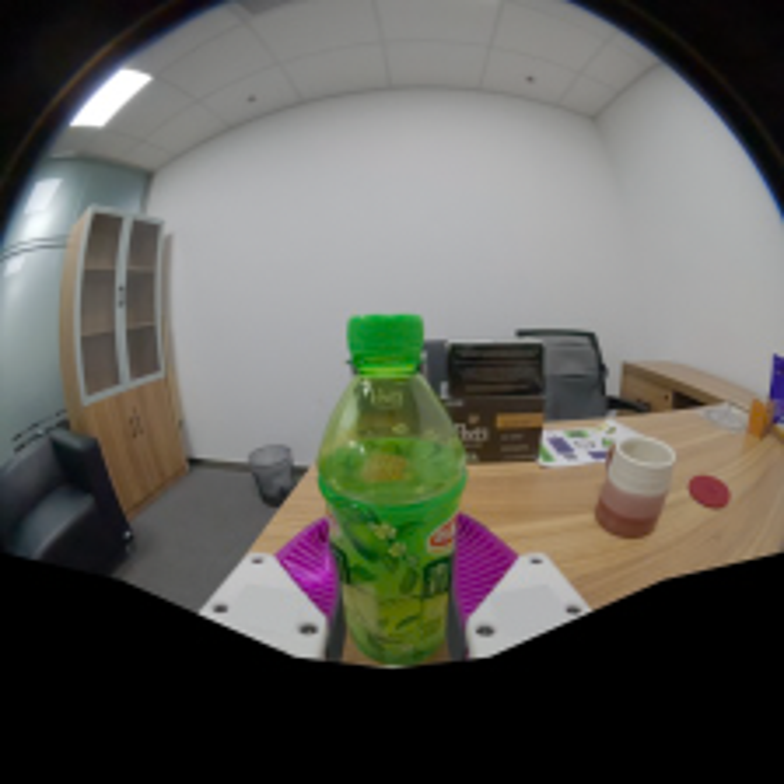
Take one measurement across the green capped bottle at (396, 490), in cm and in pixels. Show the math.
True size ~ 4.3 cm
Edge pixels: (323, 490), (460, 490)
Apparent size = 460 - 323 = 137 px
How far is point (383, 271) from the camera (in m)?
1.55
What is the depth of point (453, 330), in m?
1.59
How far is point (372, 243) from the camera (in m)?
1.52
